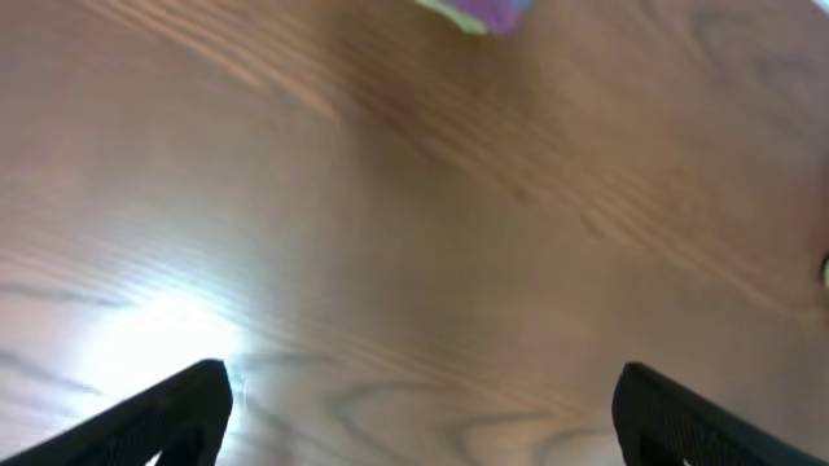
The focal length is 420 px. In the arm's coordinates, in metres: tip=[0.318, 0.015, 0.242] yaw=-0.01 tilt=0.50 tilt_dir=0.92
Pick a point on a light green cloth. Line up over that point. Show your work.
Light green cloth: pixel (470, 25)
Spot straight below the gripper: (316, 258)
Offset right in the picture: about 0.121 m
Offset up in the picture: about 0.189 m
Picture right, in the arm's axes = (cos(yaw), sin(yaw)) = (cos(-0.01), sin(-0.01)) = (1.000, -0.010)
Picture up, in the arm's axes = (-sin(yaw), cos(yaw)) = (0.010, 1.000)
Move = offset right * picture right + offset up * picture up = 0.121 * (1.000, -0.010) + 0.189 * (0.010, 1.000) = (0.123, 0.188) m
New position = tip + move = (0.318, 0.015) + (0.123, 0.188) = (0.441, 0.203) m
Length of the move = sqrt(0.123^2 + 0.188^2) = 0.225 m
Lined up before moving (within 0.02 m)? 0.225 >= 0.02, so no
